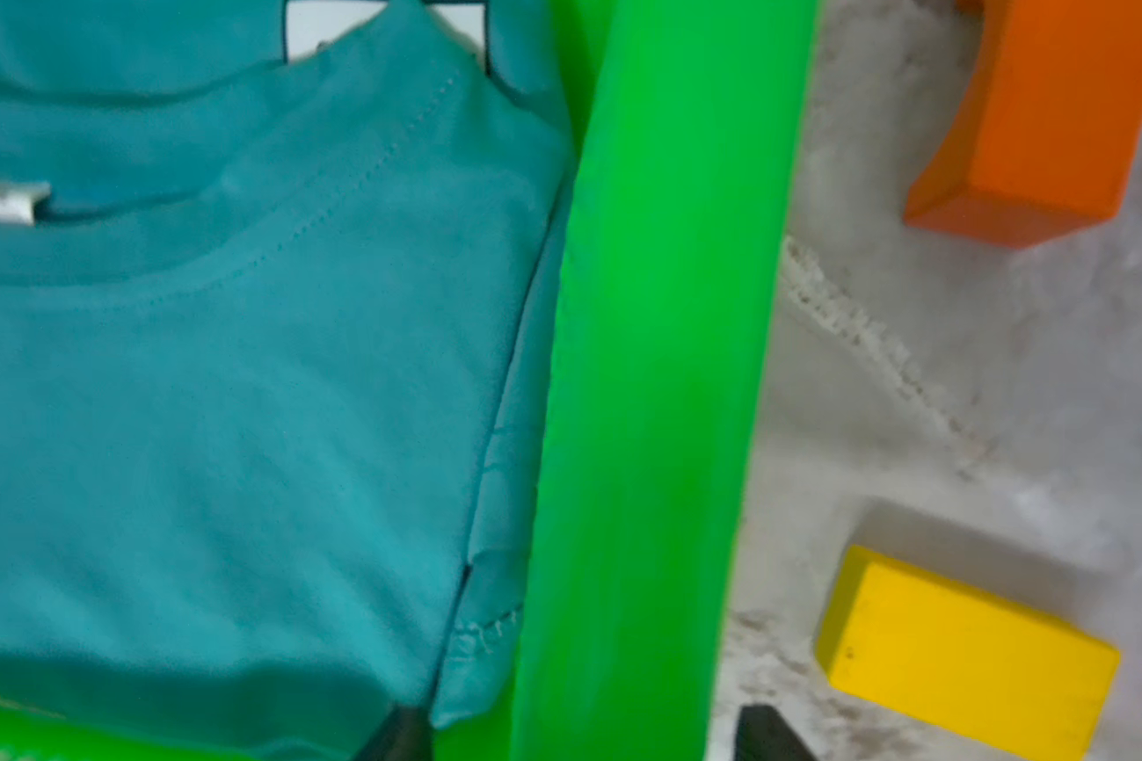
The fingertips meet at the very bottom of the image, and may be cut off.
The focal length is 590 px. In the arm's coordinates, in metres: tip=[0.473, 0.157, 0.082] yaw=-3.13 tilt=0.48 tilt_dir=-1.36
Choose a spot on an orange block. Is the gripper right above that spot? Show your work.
Orange block: pixel (1052, 59)
Going straight down, the gripper lands at: (614, 607)
Error right in the image ≈ 0.086 m
Error up in the image ≈ 0.113 m
Image right, in the arm's axes = (cos(yaw), sin(yaw)) = (cos(-3.13), sin(-3.13)) = (-1.000, -0.012)
Image up, in the arm's axes = (-sin(yaw), cos(yaw)) = (0.012, -1.000)
Move = error right × image right + error up × image up = 0.086 × (-1.000, -0.012) + 0.113 × (0.012, -1.000) = (-0.085, -0.114) m
New position = tip + move = (0.473, 0.157) + (-0.085, -0.114) = (0.388, 0.043) m
Distance to move = √((-0.085)² + (-0.114)²) = 0.142 m
Lined up (within 0.02 m)? 0.142 ≥ 0.02, so no
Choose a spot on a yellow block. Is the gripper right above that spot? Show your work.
Yellow block: pixel (960, 661)
Going straight down, the gripper lands at: (614, 607)
Error right in the image ≈ 0.080 m
Error up in the image ≈ -0.004 m
Image right, in the arm's axes = (cos(yaw), sin(yaw)) = (cos(-3.13), sin(-3.13)) = (-1.000, -0.012)
Image up, in the arm's axes = (-sin(yaw), cos(yaw)) = (0.012, -1.000)
Move = error right × image right + error up × image up = 0.080 × (-1.000, -0.012) + (-0.004) × (0.012, -1.000) = (-0.080, 0.003) m
New position = tip + move = (0.473, 0.157) + (-0.080, 0.003) = (0.393, 0.160) m
Distance to move = √((-0.080)² + 0.003²) = 0.080 m
Lined up (within 0.02 m)? 0.080 ≥ 0.02, so no
